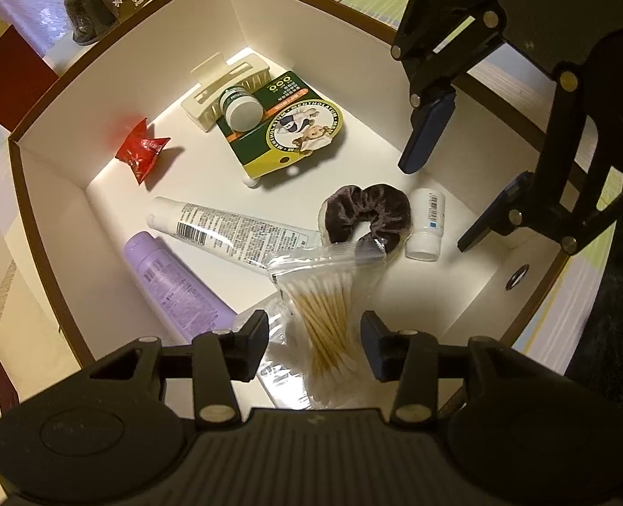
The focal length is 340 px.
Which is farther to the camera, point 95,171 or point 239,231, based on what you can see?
point 95,171

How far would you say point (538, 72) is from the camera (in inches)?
10.54

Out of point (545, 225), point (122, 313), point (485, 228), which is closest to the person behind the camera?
point (545, 225)

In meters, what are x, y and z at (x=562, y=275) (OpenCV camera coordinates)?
(0.205, 0.022, 0.219)

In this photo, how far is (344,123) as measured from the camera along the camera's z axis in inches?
10.71

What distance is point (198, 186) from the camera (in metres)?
0.27

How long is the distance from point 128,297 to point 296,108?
206mm

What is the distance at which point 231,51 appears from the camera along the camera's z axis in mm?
303

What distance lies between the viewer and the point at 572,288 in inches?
8.45

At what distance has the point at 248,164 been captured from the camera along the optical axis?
9.95 inches

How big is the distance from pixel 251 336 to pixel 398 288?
14.6 cm

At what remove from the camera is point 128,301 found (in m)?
0.22

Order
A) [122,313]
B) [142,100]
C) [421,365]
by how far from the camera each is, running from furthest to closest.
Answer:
1. [142,100]
2. [122,313]
3. [421,365]

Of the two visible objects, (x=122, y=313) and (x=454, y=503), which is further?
(x=122, y=313)

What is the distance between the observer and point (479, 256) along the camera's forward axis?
231mm

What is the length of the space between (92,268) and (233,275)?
0.357 feet

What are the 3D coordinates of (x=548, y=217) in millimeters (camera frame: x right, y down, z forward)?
(94, -13, 109)

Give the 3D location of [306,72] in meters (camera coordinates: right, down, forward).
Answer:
(-0.005, -0.163, 0.271)

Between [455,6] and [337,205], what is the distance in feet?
0.47

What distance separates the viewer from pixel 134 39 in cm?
21.4

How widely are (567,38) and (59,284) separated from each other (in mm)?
262

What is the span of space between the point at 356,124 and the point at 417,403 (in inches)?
9.91

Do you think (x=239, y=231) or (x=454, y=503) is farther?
(x=239, y=231)
